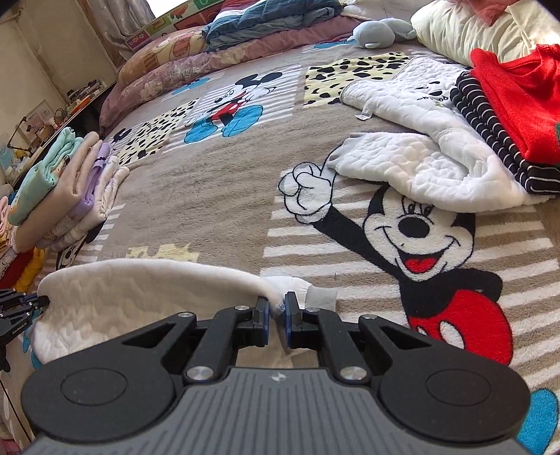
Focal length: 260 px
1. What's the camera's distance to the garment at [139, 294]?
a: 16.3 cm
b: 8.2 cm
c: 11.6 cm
a
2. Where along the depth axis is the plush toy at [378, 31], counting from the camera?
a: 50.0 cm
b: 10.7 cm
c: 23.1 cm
a
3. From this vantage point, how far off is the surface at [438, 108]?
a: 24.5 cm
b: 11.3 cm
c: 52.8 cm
a
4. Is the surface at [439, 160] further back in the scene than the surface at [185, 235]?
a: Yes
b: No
b
